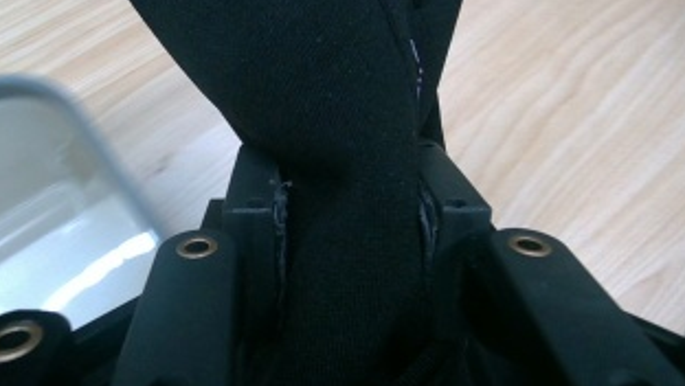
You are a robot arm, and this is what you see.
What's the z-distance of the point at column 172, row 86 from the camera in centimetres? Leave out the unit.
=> 30.4
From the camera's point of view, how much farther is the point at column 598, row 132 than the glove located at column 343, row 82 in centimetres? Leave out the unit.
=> 23.7
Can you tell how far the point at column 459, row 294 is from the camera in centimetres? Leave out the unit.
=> 8.8
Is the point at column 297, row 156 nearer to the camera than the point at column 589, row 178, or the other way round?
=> point at column 297, row 156
